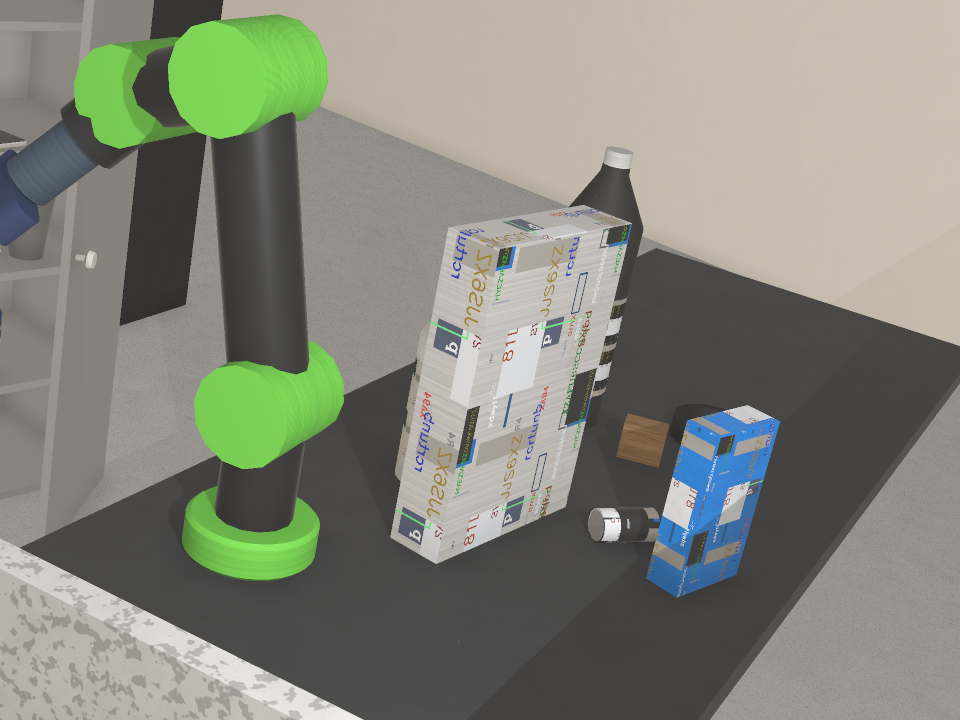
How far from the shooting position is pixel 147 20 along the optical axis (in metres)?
2.36

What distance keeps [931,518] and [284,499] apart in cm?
232.3

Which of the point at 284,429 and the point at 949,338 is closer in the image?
the point at 284,429

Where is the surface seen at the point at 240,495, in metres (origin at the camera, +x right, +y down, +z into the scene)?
(-0.198, 0.112, 1.212)

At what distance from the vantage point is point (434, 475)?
1283mm

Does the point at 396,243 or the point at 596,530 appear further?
the point at 396,243

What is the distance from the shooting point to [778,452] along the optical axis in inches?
66.73

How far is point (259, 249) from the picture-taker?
3.763ft

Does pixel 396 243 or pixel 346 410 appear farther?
pixel 396 243

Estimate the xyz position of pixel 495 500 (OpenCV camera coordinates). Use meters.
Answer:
(0.014, 0.128, 1.341)

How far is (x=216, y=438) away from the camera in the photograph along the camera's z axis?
1188 mm

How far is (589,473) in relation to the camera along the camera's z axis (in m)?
1.54

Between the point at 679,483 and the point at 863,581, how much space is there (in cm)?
170.3

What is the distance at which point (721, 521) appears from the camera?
1328 mm

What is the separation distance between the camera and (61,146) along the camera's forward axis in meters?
1.27

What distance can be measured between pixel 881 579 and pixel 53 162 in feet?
6.85

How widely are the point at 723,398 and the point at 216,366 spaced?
5.543ft
